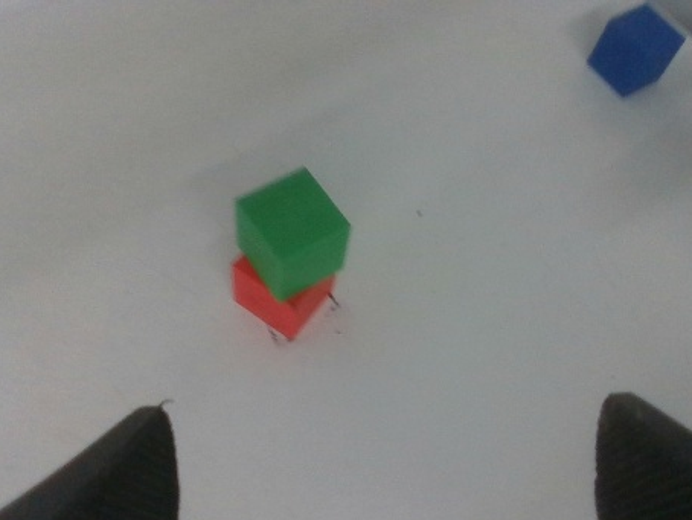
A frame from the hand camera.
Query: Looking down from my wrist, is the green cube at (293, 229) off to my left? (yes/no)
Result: Yes
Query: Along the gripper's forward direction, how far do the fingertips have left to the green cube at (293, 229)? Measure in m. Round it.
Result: For the fingertips to be even with the green cube at (293, 229), the arm must advance 0.29m.
